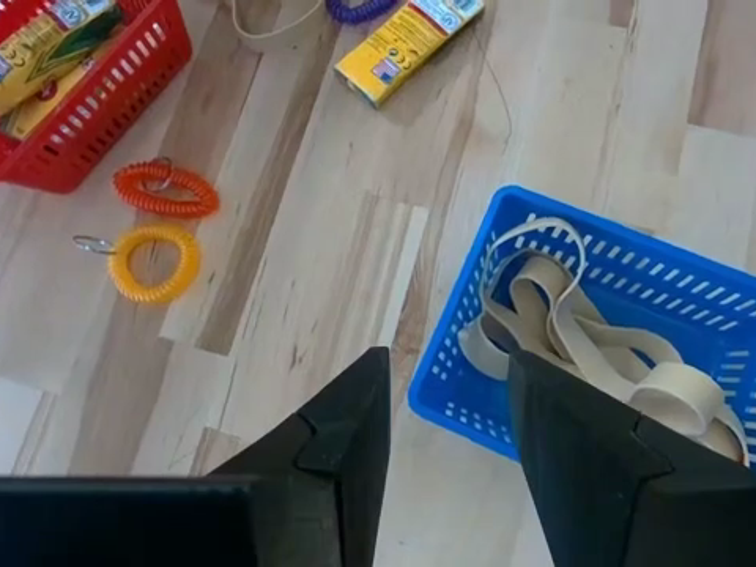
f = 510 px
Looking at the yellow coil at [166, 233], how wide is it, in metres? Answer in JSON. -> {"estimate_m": 0.053}
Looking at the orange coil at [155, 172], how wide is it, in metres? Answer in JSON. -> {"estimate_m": 0.033}
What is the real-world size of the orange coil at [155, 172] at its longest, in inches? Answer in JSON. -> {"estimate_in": 2.5}
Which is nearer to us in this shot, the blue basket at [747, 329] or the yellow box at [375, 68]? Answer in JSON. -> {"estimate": "blue basket"}
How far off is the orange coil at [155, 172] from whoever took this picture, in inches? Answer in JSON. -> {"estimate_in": 12.2}
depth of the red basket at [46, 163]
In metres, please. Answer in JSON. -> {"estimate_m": 0.285}
